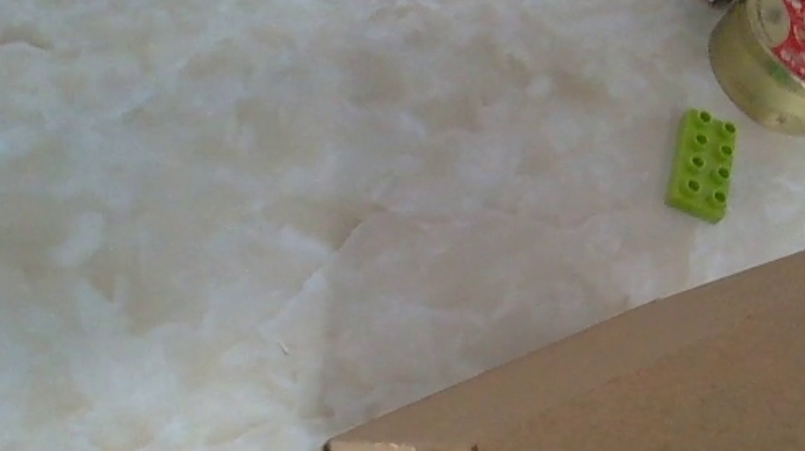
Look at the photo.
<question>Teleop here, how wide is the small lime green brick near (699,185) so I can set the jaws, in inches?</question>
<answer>1.3</answer>
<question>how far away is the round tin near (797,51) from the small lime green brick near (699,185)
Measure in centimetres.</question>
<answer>10.5</answer>
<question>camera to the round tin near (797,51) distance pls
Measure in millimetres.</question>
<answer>365</answer>
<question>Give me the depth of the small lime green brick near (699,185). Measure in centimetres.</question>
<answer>34.4</answer>
